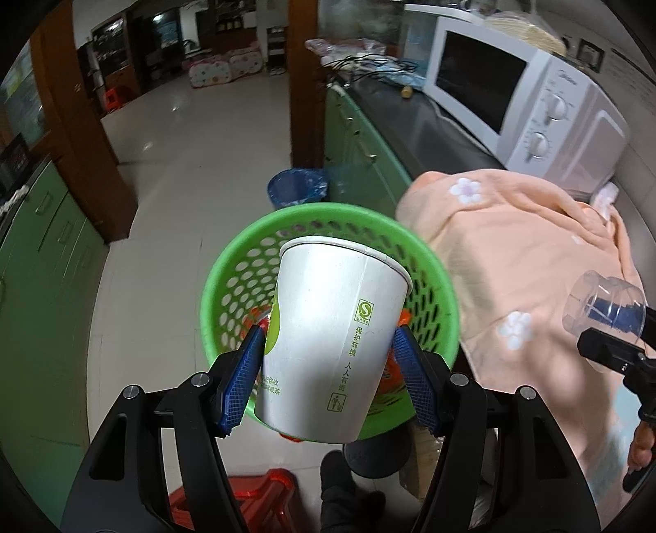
**Find the depth of pixel column 417, row 350. Tell me briefly.**
Depth: 3.6 in.

**depth from camera for pixel column 172, row 299
Tell me briefly.**
Pixel column 172, row 299 sits about 38.2 in away.

**Checking: how far is pixel column 361, row 445 from my camera right now? Tell me briefly.**
Depth: 22.6 in.

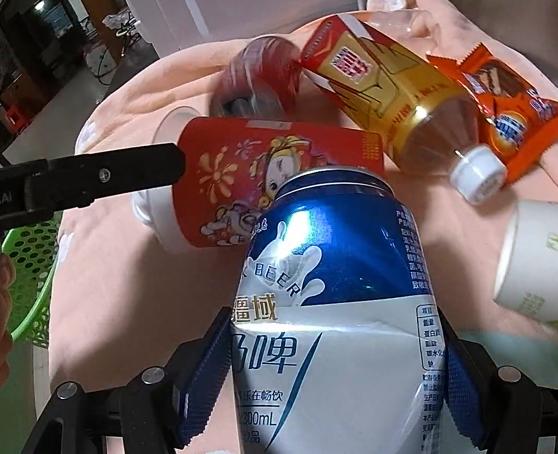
**Find the depth of pixel column 497, row 13. Tell me briefly.**
Depth: 7.9 in.

**depth from camera for pixel column 413, row 432
Tell me briefly.**
Pixel column 413, row 432 sits about 2.6 in away.

**Checking: how far is pixel column 482, row 47 from my camera right now? Tell me briefly.**
Depth: 7.1 in.

